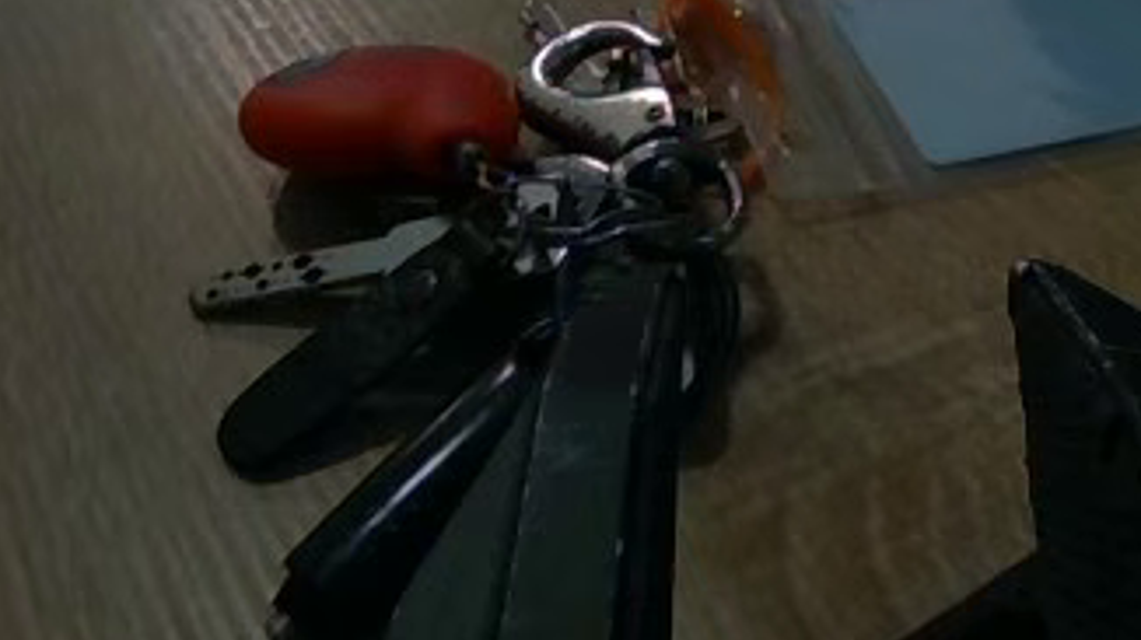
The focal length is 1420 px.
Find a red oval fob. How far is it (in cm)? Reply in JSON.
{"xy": [386, 110], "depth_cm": 21.5}
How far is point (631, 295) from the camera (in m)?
0.10
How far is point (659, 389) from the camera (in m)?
0.09
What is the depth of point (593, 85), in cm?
24.0
